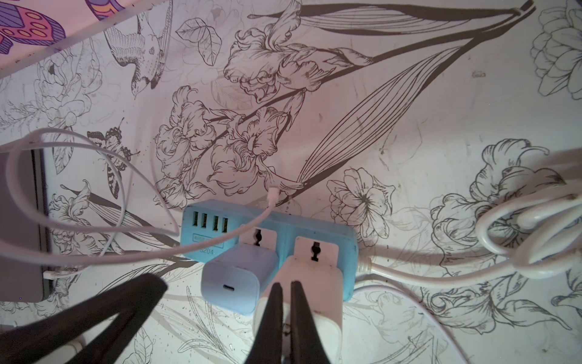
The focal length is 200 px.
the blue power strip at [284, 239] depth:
16.7 cm
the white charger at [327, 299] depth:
11.9 cm
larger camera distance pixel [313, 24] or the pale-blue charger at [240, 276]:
Pixel [313, 24]
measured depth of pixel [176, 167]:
23.4 cm
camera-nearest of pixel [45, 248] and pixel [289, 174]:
Pixel [289, 174]
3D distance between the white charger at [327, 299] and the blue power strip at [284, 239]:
5.7 cm
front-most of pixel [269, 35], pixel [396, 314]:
Pixel [396, 314]
